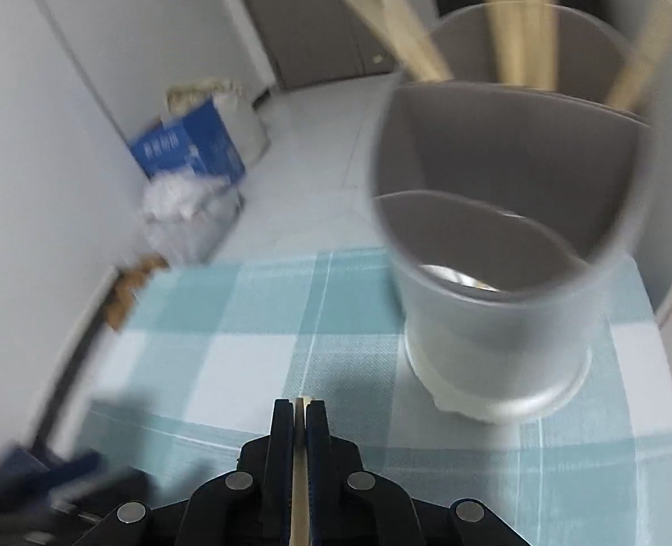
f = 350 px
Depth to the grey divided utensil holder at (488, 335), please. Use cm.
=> 9.8 cm
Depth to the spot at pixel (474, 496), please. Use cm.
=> 13.2 cm
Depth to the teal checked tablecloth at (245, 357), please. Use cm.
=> 22.6 cm
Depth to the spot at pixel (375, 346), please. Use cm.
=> 20.9 cm
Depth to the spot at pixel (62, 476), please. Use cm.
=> 14.2 cm
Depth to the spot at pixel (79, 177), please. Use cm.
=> 89.7 cm
